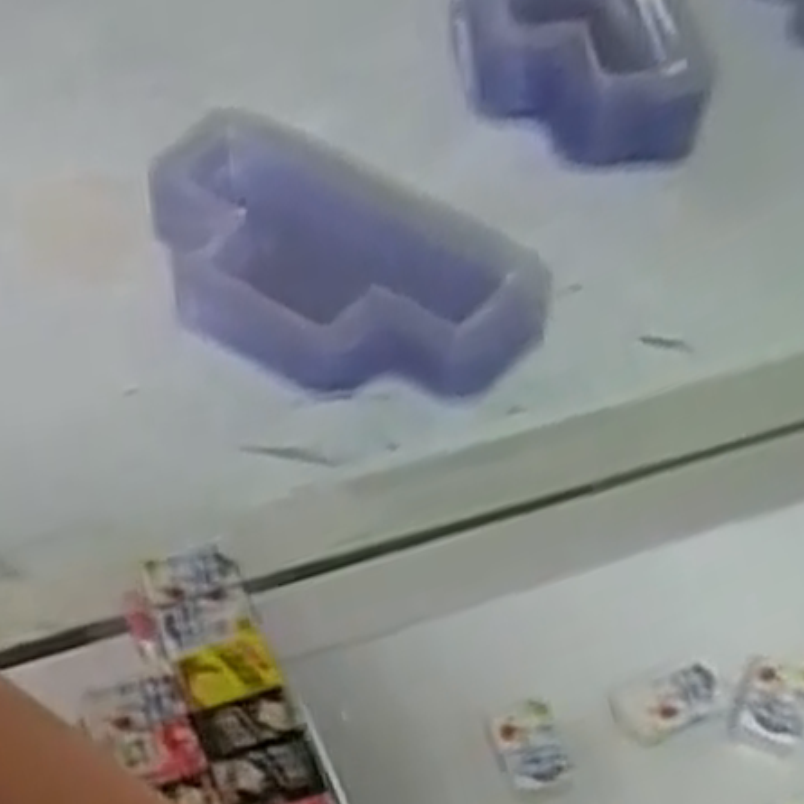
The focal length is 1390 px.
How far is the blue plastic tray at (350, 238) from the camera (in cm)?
46.3
